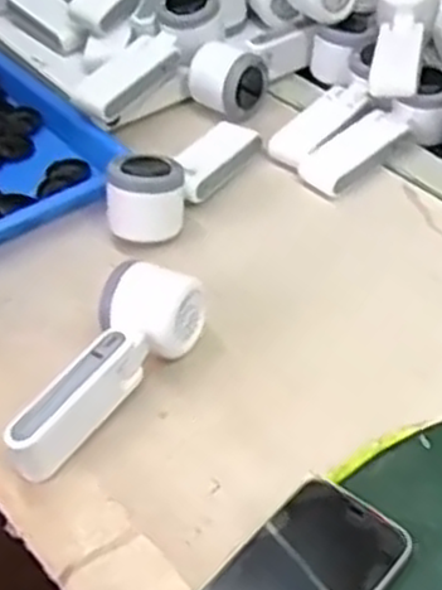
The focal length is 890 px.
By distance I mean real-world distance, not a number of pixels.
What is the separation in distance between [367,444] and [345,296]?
138 mm

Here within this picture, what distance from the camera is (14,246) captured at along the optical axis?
72.8cm

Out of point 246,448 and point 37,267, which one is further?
point 37,267

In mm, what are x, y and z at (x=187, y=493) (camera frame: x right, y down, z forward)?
(-20, 119, 536)

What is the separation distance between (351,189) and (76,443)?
1.058 feet

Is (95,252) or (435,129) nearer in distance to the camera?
(95,252)

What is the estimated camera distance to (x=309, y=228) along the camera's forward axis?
71.0 centimetres

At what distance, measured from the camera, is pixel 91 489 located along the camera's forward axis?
0.545 metres

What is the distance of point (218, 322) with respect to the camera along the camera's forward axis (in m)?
0.645

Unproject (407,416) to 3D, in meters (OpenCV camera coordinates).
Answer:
(0.119, 0.078, 0.563)

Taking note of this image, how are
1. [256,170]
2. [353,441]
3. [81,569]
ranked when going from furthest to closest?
[256,170]
[353,441]
[81,569]

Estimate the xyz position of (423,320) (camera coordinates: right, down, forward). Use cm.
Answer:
(14.3, 1.8, 62.3)

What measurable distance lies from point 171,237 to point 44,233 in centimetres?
10.3

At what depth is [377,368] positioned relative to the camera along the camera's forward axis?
597 millimetres

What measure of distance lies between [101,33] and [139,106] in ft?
0.279

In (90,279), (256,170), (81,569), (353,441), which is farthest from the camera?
(256,170)

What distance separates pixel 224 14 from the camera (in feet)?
2.838

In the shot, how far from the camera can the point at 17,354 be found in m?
0.636

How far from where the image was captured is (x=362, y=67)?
820mm

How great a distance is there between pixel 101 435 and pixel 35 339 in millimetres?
105

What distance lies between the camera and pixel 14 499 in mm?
549

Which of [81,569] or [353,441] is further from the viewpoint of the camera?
[353,441]

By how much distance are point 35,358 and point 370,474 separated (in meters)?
0.243
